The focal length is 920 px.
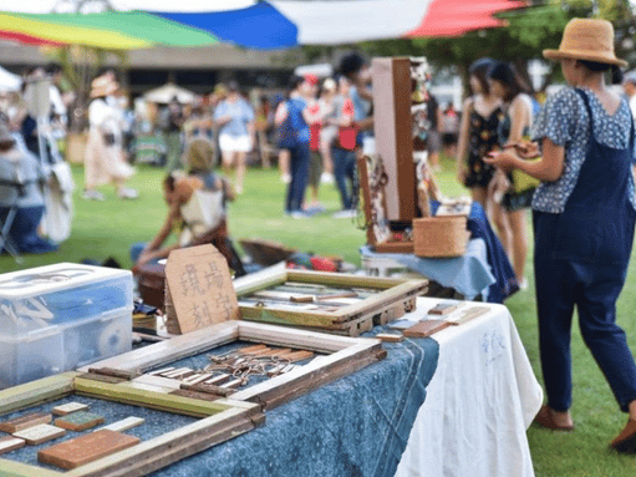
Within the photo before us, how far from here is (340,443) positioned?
1916 millimetres

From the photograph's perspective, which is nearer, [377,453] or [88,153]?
[377,453]

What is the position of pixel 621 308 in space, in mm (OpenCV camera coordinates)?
(2129, 489, 6395)

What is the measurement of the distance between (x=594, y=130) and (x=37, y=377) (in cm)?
239

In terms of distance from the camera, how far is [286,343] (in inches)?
91.1

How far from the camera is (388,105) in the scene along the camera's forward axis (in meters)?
4.33

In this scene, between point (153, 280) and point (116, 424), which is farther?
point (153, 280)

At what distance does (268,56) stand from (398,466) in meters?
34.0

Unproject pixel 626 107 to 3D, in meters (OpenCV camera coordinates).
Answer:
(1.23, -0.52, 3.65)

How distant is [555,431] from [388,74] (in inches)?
70.2

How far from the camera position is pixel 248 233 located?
973cm

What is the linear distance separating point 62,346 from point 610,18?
9563 mm

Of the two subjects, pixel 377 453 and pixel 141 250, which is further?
pixel 141 250

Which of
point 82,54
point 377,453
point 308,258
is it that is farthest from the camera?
point 82,54

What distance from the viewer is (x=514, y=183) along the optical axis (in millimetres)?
5915

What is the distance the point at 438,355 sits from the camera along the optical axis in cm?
234

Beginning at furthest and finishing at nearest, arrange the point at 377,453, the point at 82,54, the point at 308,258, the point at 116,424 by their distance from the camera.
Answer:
the point at 82,54, the point at 308,258, the point at 377,453, the point at 116,424

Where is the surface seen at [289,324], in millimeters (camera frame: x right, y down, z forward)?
(-76, 230, 2446)

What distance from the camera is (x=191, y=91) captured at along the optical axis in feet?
124

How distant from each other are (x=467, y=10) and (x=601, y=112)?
665 centimetres

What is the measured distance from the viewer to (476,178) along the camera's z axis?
6510mm

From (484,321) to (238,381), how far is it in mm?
977

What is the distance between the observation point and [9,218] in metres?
8.20
